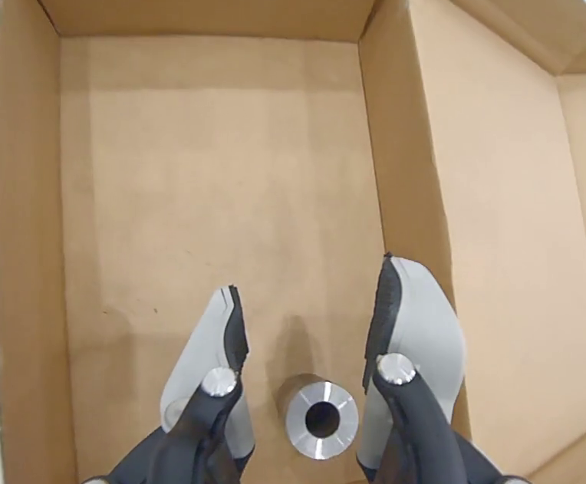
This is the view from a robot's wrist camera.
3D dist the spot at (222, 418) to the metal sleeve near (319, 426):
11.7 centimeters.
the spot at (563, 352) depth estimate:
23.0 centimeters.
distance the spot at (409, 299) to the spot at (522, 56):
29.6 centimeters.
depth reading for the metal sleeve near (319, 426):
18.0 centimeters.
the spot at (419, 148) or the spot at (522, 56) in front:
The spot at (419, 148).
less depth (the spot at (36, 396) vs the spot at (253, 159)):
The spot at (36, 396).
measured depth of the spot at (222, 418):
8.0 centimeters.
